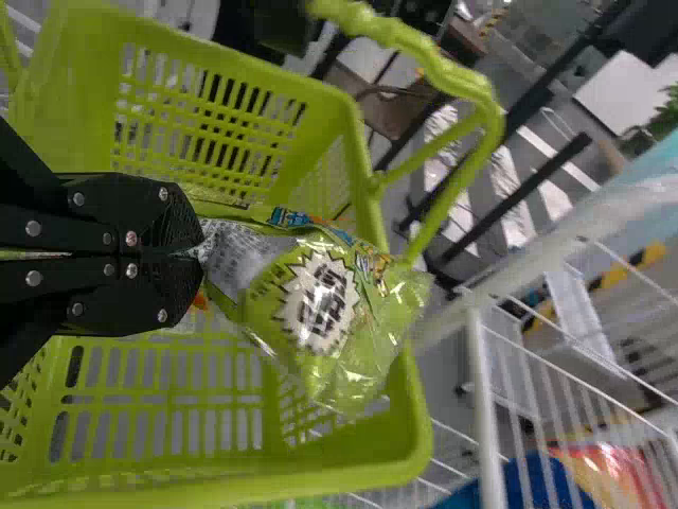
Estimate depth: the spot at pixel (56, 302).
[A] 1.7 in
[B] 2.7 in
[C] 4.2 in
C
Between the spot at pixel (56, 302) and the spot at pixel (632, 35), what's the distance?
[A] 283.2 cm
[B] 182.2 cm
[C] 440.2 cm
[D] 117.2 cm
B
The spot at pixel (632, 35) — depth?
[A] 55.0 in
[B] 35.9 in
A
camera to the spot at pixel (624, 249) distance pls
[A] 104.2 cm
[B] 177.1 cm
B
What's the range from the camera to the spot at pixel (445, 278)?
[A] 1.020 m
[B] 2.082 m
B
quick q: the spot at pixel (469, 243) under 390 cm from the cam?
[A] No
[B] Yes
B
